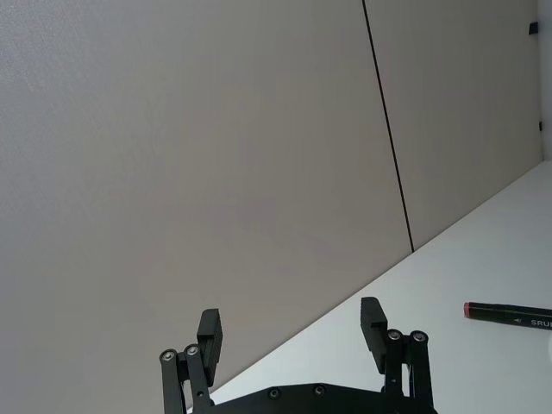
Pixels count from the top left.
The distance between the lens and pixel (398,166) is 0.479 meters.
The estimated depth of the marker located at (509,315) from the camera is 0.336 meters.
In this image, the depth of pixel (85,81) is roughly 0.279 meters.
